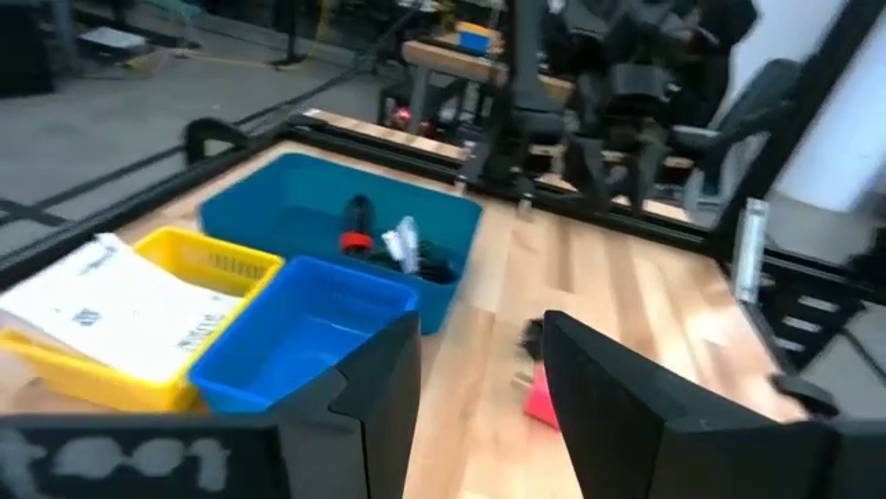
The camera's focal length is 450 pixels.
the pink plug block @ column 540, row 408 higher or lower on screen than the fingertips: lower
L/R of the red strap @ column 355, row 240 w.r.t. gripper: left
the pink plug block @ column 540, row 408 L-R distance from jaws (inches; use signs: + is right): +2.6
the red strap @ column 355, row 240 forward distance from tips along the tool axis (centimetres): 34.3
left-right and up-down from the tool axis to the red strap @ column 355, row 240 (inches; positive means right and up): (-4.1, -3.5)
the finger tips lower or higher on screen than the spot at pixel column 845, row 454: higher
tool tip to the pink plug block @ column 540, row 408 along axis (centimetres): 20.0
